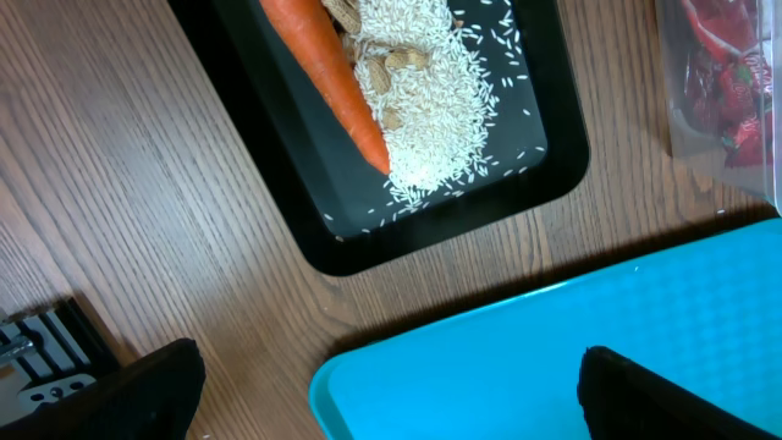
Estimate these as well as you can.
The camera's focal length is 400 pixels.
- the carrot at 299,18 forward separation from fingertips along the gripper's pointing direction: 17 centimeters
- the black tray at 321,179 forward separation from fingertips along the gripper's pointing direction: 19 centimeters
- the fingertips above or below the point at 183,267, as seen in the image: below
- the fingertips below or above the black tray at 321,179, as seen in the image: below
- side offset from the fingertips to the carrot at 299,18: left: 5 centimeters
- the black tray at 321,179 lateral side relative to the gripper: left
